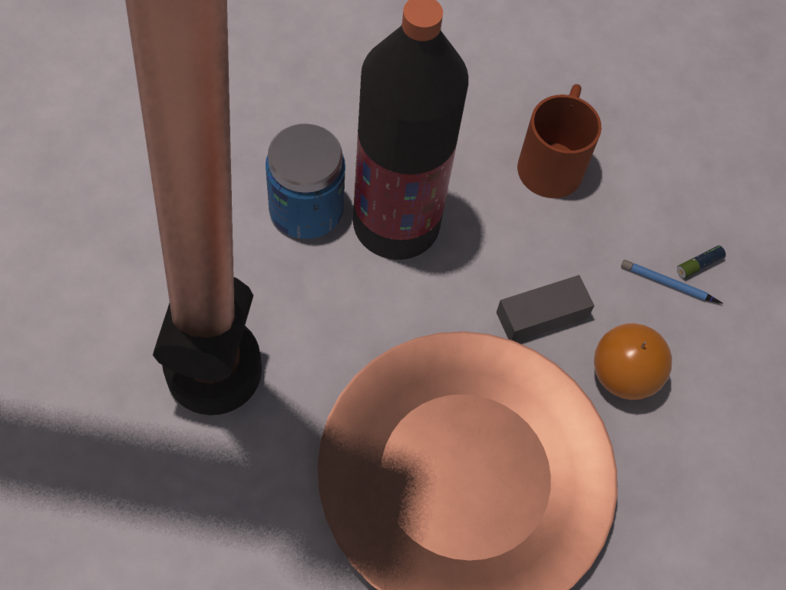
Measured from the camera, the jar at pixel (305, 180) is 100.1 cm away.
The spot at (783, 389) is at a depth of 104.7 cm.
The photo places the bottle at pixel (407, 134) at a depth of 89.3 cm.
The bottle at pixel (407, 134) and the plate at pixel (467, 469) are 30.7 cm apart.
The scene depth at the block at pixel (545, 308) is 103.9 cm.
The z-distance from the camera to the plate at pixel (467, 469) is 98.9 cm.
